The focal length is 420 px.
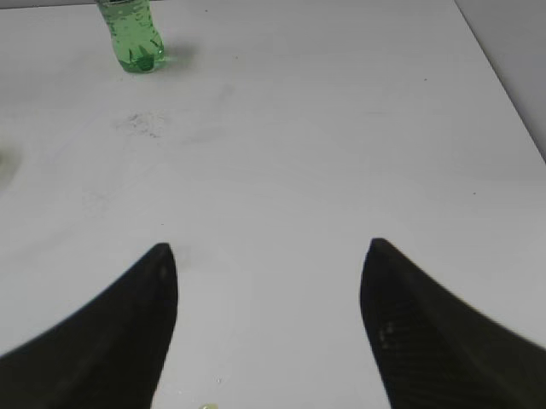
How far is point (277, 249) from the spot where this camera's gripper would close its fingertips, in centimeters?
25.8

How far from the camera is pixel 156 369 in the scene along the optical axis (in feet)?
0.33

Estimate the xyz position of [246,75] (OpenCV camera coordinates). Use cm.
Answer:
(-3.6, -14.2, 52.4)

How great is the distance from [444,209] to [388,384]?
0.32m

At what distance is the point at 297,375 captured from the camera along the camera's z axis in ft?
1.03

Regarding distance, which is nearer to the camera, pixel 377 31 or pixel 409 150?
pixel 409 150

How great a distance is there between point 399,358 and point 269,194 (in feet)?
1.05

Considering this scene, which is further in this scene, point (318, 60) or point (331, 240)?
point (318, 60)

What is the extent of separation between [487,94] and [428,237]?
0.22 metres

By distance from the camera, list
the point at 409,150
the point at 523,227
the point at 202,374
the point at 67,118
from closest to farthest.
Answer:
the point at 202,374 < the point at 523,227 < the point at 409,150 < the point at 67,118

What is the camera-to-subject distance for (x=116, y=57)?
1.721 ft

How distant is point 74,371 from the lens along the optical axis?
6.2 cm

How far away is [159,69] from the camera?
535mm

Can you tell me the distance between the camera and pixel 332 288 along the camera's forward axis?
35.5 centimetres

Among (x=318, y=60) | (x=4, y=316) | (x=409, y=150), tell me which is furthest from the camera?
(x=318, y=60)

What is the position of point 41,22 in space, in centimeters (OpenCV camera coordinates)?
(-33.5, -23.9, 60.5)

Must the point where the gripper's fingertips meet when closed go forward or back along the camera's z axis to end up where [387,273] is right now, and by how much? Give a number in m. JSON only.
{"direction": "back", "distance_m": 0.019}

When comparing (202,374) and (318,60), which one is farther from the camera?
(318,60)

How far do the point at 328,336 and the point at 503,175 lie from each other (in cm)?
24.5

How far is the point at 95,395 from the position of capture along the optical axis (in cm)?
6.3

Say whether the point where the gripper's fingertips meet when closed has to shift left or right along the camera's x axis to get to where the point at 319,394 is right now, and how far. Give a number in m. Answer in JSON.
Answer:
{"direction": "right", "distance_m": 0.034}

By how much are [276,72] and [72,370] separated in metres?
0.50

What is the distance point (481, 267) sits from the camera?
14.29 inches

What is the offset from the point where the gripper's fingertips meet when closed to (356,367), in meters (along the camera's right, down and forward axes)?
(0.062, 0.109, 0.196)

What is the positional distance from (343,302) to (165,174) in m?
0.22

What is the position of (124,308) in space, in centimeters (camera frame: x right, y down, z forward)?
(-2.9, 2.3, 8.3)

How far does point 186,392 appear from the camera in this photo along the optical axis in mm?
310
